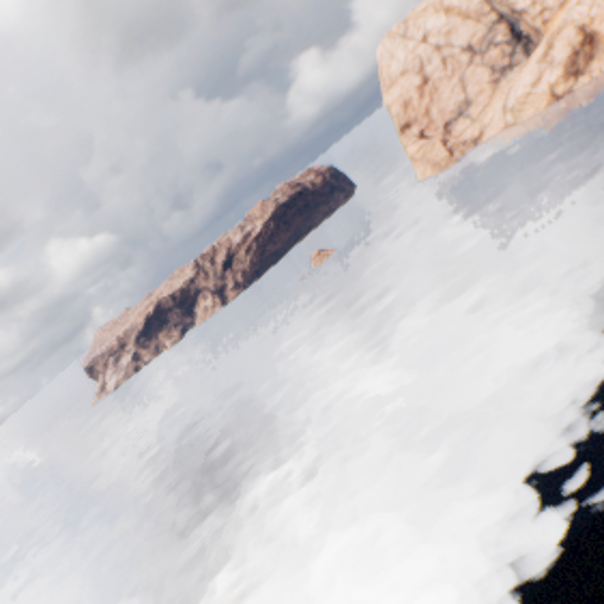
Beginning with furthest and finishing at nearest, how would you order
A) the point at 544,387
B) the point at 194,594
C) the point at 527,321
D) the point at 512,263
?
the point at 512,263 > the point at 527,321 > the point at 194,594 > the point at 544,387

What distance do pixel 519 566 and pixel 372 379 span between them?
125 feet

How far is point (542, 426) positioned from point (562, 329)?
1280 cm

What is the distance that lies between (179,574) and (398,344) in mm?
34995

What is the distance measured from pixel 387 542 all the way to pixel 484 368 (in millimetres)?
20057

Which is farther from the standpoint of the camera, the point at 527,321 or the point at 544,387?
the point at 527,321

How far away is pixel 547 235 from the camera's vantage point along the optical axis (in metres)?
79.9

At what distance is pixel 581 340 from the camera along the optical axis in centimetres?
5575

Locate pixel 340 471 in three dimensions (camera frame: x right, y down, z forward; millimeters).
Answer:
(3256, 15547, 61136)

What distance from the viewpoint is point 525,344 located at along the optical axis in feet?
199

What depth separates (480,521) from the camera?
4347 cm

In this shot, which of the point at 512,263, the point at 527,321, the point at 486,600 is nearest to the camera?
the point at 486,600

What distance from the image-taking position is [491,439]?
5110cm

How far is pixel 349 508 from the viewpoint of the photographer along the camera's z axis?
54.6 metres

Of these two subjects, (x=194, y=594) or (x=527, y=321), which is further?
(x=527, y=321)

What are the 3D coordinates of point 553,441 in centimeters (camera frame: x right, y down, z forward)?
(1589, 945, 4646)

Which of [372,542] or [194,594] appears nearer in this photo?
[372,542]

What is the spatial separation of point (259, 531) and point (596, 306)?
110 feet

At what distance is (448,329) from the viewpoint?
74.3 m

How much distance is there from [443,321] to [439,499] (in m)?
31.5

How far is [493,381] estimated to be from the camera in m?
58.5

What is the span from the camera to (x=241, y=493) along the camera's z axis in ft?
233

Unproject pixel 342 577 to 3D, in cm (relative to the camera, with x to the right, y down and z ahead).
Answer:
(279, 1950, 4680)
